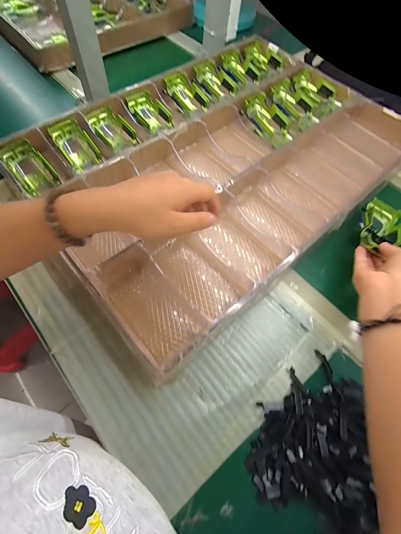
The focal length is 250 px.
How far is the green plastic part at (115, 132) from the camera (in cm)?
46.8
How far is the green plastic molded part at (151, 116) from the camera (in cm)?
49.1
